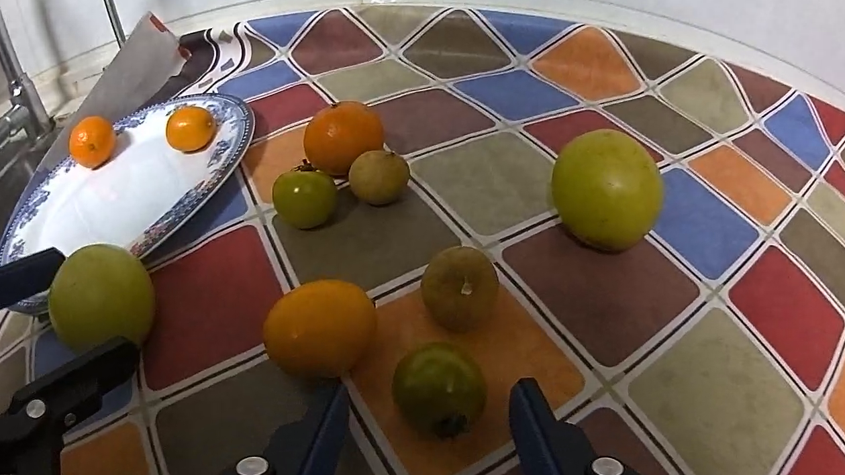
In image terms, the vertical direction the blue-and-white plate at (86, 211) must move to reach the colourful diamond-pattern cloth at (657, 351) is down.
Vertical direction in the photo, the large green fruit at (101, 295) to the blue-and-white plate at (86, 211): up.
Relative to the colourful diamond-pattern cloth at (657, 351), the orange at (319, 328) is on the left in the image.
